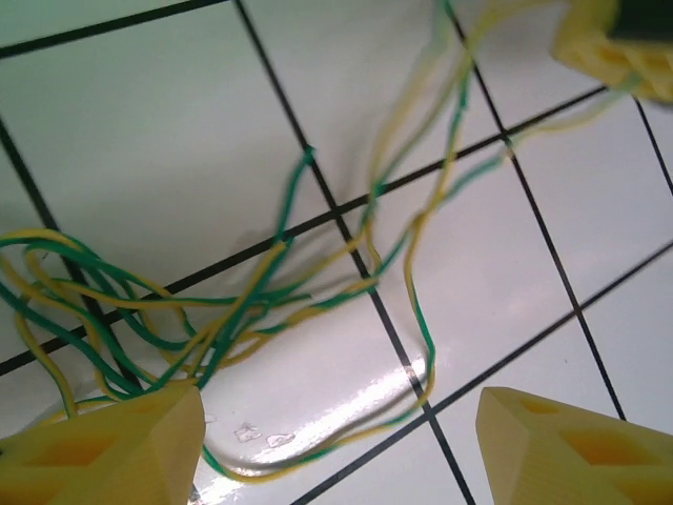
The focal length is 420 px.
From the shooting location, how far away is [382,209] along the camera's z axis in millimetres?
186

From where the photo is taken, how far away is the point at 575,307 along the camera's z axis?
21.7 cm

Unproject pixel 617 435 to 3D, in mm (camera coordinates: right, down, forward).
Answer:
(48, 31, 70)

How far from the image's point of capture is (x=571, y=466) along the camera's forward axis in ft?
0.198

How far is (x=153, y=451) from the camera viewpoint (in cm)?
7.2

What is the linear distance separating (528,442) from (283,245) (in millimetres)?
120

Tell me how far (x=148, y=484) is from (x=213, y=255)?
0.102 meters

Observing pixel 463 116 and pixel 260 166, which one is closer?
pixel 260 166

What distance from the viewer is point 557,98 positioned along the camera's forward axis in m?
0.222

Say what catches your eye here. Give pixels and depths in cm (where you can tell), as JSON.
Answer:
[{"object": "tiled table", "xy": [159, 138], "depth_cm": 15.9}, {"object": "yellow-green cables", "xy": [363, 282]}]

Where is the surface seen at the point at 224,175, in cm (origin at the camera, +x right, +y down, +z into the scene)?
(-4.4, -3.2, 16.6)

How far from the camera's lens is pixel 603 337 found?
0.222m

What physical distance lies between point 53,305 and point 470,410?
0.587ft

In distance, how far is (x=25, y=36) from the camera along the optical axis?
0.483 feet

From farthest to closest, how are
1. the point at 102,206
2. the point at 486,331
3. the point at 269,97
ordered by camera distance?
the point at 486,331
the point at 269,97
the point at 102,206

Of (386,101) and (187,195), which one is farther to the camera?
(386,101)

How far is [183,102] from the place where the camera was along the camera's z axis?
0.163m

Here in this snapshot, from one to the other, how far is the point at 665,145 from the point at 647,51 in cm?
18.1
